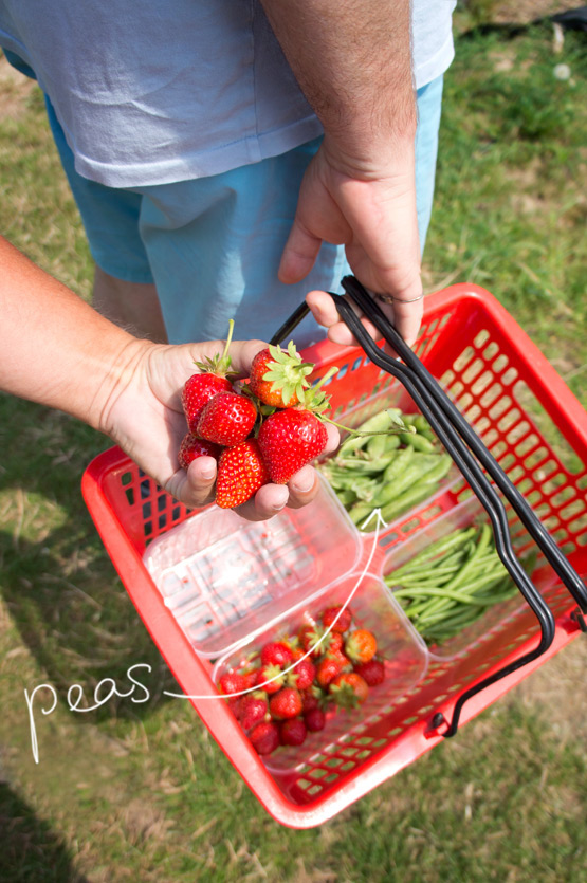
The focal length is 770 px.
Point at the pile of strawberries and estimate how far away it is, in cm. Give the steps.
Location: (254, 421)
Edges: (186, 467), (305, 364)
Size in the image = sqrt((305 - 186)^2 + (467 - 364)^2) = 157 px
True size ≈ 10.0 cm
Depth = focal length * true size / size in the image = 770 * 10.0 / 157 = 49.0 cm
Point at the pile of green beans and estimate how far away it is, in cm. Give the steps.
Location: (452, 583)
Edges: (406, 613), (496, 552)
Size in the image = sqrt((496 - 406)^2 + (613 - 552)^2) = 109 px
True size ≈ 9.8 cm
Depth = focal length * true size / size in the image = 770 * 9.8 / 109 = 69.2 cm
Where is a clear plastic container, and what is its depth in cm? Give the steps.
Location: (249, 568)
Edges: (164, 598), (354, 528)
Size in the image = sqrt((354 - 164)^2 + (598 - 528)^2) = 202 px
True size ≈ 17.9 cm
Depth = focal length * true size / size in the image = 770 * 17.9 / 202 = 68.2 cm
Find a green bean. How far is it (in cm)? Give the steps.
Location: (439, 548)
Edges: (395, 572), (475, 528)
Size in the image = sqrt((475 - 395)^2 + (572 - 528)^2) = 91 px
True size ≈ 8.4 cm
Depth = focal length * true size / size in the image = 770 * 8.4 / 91 = 71.1 cm
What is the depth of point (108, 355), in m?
0.529
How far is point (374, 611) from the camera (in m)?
0.678
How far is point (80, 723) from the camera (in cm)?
75.9
